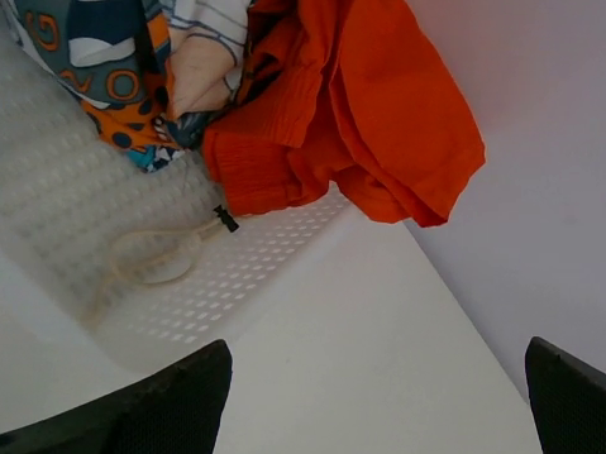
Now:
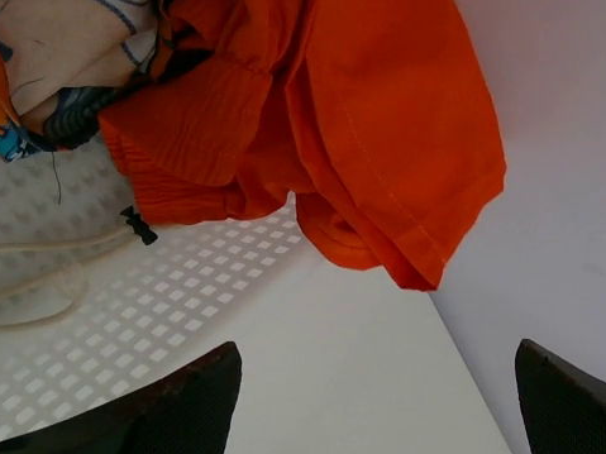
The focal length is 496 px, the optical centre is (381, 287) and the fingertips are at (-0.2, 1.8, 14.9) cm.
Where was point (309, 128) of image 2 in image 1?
[344, 116]
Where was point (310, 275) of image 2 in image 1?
[350, 233]
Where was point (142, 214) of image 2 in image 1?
[228, 208]
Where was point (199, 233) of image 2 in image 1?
[268, 219]
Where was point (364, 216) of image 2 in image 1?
[389, 174]
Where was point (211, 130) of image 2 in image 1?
[289, 110]
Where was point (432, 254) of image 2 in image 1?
[440, 198]
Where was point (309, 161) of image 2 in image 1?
[347, 137]
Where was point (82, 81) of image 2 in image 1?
[198, 106]
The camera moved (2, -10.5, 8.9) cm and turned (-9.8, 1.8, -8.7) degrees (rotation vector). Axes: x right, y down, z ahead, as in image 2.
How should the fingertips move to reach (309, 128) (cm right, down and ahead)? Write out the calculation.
Match in image 1: (344, 116)
Lens distortion: small
With the camera's turn undone = (344, 116) rotated by (9.8, -1.8, 8.7) degrees = (360, 9)
Parallax in y = 9 − 128 = -119 px
Pixels from centre = 9 − 287 = -278 px
Depth = (focal length × move down − pixels from centre × move ahead) / parallax = (496 × (-10.5) − (-278) × 8.9) / (-119) = (-5208 − (-2474.2)) / (-119) = -2733.8 / (-119) = 23.0 cm
Right of the camera = (x − centre x) × depth / focal length = (309 − 381) × 23.0 / 496 = -3.3 cm
Down from the camera = (y − centre y) × depth / focal length = (128 − 287) × 23.0 / 496 = -7.4 cm
Offset = (right, down, depth) − fingertips = (-3.3, -7.4, 23.0) − (-0.2, 1.8, 14.9) = (-3.1, -9.2, 8.1) cm
Between the fingers? no
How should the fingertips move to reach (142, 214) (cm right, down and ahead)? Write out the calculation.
Match in image 1: (228, 208)
Lens distortion: small
With the camera's turn undone = (228, 208) rotated by (9.8, -1.8, 8.7) degrees = (224, 91)
Parallax in y = 91 − 214 = -123 px
Pixels from centre = 91 − 287 = -196 px
Depth = (focal length × move down − pixels from centre × move ahead) / parallax = (496 × (-10.5) − (-196) × 8.9) / (-123) = (-5208 − (-1744.4)) / (-123) = -3463.6 / (-123) = 28.2 cm
Right of the camera = (x − centre x) × depth / focal length = (142 − 381) × 28.2 / 496 = -13.6 cm
Down from the camera = (y − centre y) × depth / focal length = (214 − 287) × 28.2 / 496 = -4.2 cm
Offset = (right, down, depth) − fingertips = (-13.6, -4.2, 28.2) − (-0.2, 1.8, 14.9) = (-13.4, -6.0, 13.3) cm
Between the fingers? no
